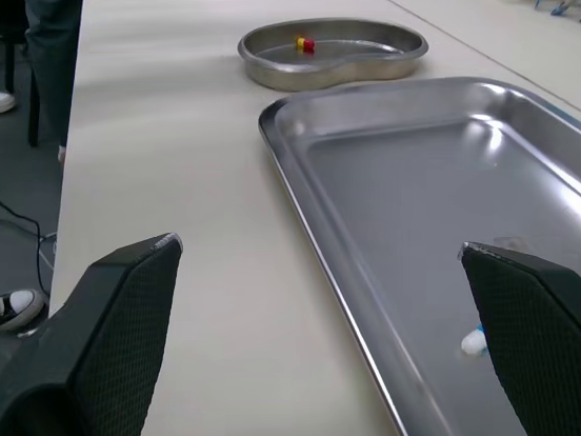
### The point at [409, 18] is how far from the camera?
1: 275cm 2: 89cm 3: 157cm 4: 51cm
4: 51cm

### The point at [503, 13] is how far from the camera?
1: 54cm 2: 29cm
1: 54cm

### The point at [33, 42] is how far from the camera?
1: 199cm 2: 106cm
2: 106cm

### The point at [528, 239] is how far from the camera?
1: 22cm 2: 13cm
1: 22cm

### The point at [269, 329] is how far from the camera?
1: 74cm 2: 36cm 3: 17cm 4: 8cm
3: 17cm

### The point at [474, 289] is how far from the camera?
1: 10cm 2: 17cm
1: 10cm

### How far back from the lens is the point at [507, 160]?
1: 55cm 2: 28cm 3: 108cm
2: 28cm

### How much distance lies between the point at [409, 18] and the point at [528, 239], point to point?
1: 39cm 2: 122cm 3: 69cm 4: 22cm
1: 39cm

